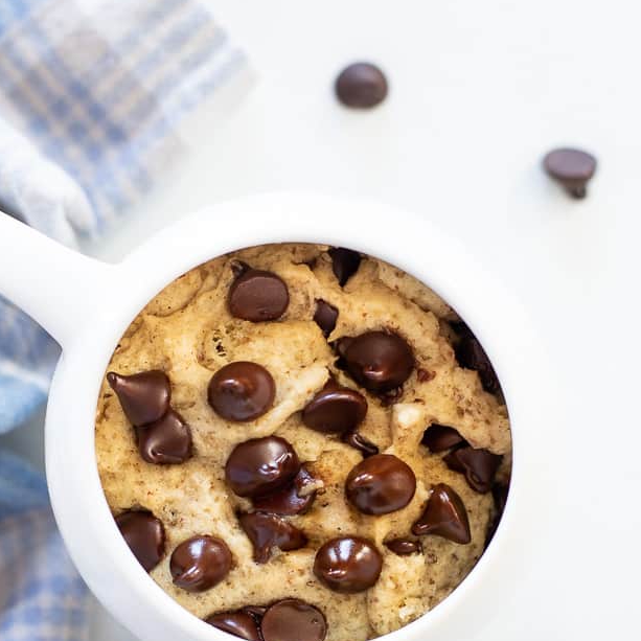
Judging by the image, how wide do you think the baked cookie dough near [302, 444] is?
Approximately 7.2 centimeters.
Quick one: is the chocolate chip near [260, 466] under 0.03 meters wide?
Yes.
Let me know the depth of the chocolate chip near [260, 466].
Approximately 30.6 centimeters.
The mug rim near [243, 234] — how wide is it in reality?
Approximately 8.3 centimeters.
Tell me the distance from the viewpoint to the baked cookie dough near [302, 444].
Approximately 31.6 centimeters.
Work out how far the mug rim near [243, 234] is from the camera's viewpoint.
Approximately 30.6 centimeters.
